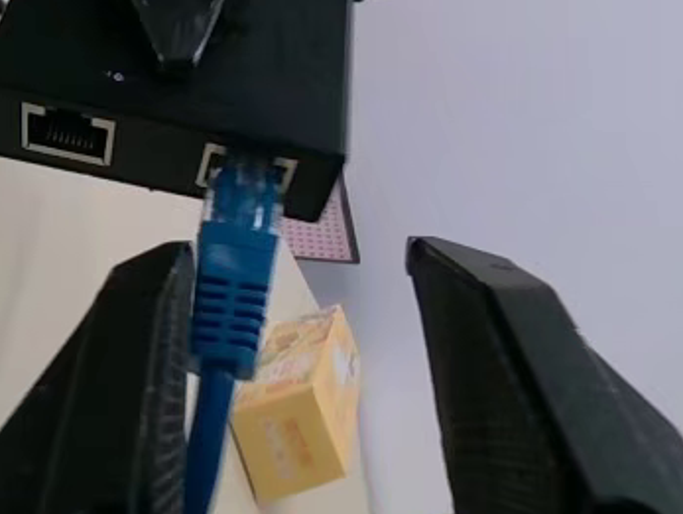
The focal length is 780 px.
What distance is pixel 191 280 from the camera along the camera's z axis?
102mm

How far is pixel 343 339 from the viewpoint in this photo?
0.626 meters

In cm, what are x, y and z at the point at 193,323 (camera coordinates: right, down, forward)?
(-2.1, 1.0, 11.0)

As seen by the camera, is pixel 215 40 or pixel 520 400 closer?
pixel 520 400

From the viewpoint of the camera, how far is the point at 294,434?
0.487 metres

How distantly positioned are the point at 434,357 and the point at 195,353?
1.29 inches

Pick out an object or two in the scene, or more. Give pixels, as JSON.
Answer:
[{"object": "blue Ethernet cable", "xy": [235, 282]}]

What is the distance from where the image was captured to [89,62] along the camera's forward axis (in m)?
0.115

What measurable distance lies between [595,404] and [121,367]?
4.1cm

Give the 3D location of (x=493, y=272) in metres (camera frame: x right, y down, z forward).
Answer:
(0.016, 0.002, 0.086)

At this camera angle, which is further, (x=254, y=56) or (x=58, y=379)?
(x=254, y=56)

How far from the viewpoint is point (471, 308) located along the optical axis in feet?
0.273

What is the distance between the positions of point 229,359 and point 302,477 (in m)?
0.402

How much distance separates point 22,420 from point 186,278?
33 mm

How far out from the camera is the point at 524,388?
0.071 metres

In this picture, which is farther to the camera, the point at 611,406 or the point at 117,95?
the point at 117,95

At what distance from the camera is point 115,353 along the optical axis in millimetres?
70

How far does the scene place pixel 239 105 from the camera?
4.70 inches
